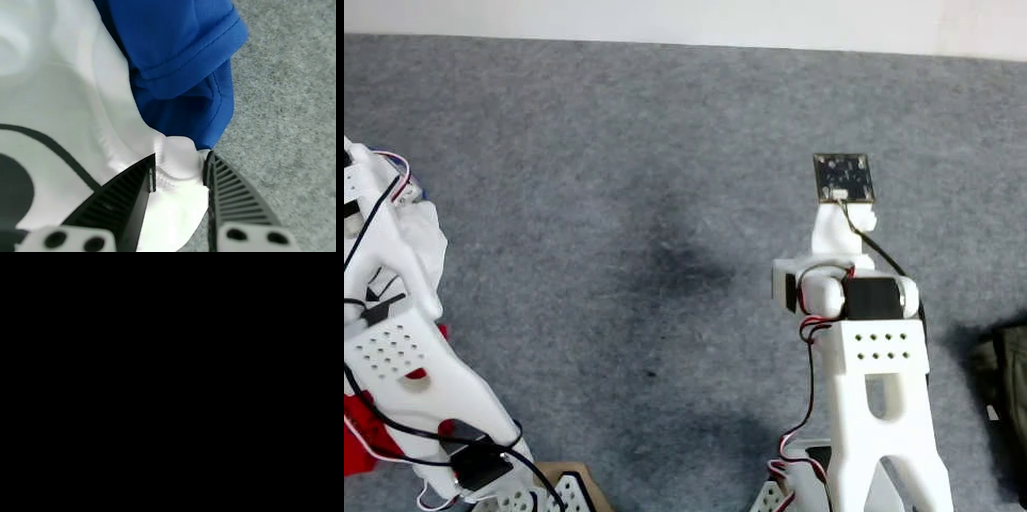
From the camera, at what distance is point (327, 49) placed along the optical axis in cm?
15.1

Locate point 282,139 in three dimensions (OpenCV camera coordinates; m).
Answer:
(0.074, 0.008, 0.154)

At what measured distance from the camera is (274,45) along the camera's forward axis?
0.148 m

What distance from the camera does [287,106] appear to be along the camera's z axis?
0.500ft

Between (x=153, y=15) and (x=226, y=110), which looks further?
(x=226, y=110)

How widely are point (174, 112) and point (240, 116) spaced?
0.143 feet

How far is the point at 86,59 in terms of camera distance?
12.4 cm

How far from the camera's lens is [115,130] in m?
0.140

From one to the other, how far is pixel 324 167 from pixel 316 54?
7.4 cm

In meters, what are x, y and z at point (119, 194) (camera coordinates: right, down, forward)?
(-0.023, 0.032, 0.112)

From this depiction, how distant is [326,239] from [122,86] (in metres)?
0.172

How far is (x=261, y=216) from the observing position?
0.096m

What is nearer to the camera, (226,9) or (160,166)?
(226,9)

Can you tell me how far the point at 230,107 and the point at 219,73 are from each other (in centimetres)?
2.0

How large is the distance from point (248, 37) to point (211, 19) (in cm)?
4.8

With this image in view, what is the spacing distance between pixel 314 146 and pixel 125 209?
0.129m

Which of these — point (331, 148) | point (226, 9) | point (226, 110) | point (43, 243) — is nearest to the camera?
point (43, 243)

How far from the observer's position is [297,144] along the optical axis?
15.5cm

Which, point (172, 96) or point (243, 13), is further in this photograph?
point (243, 13)

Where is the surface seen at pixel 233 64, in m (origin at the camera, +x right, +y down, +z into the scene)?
(0.040, -0.038, 0.148)

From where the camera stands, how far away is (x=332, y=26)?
15.0 cm

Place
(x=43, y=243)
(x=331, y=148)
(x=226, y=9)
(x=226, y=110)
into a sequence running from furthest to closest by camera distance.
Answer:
(x=331, y=148) > (x=226, y=110) > (x=226, y=9) > (x=43, y=243)

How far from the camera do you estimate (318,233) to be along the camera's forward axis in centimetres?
16.3
